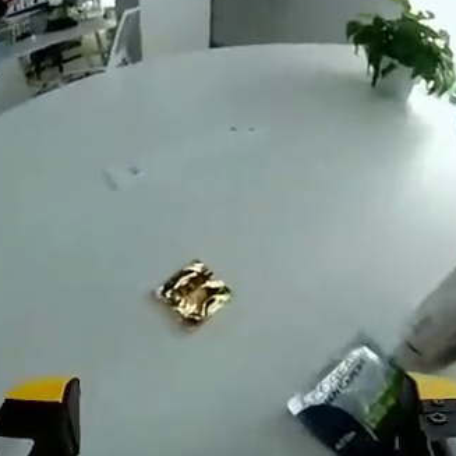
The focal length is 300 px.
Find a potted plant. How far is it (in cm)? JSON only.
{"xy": [407, 45], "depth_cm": 58.6}
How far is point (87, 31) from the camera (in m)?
1.570
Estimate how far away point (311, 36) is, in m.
2.193
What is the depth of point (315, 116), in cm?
57.6
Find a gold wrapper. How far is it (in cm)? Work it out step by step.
Position in the image: (194, 292)
Edge pixels: (175, 311), (213, 274)
Apparent size = sqrt((213 - 175)**2 + (311 - 274)**2) = 53 px
Physical size ~ 5.7 cm
Distance = focal length * physical size / apparent size = 300 * 5.7 / 53 = 32.3 cm
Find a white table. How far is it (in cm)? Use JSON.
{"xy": [240, 177], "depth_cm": 42.4}
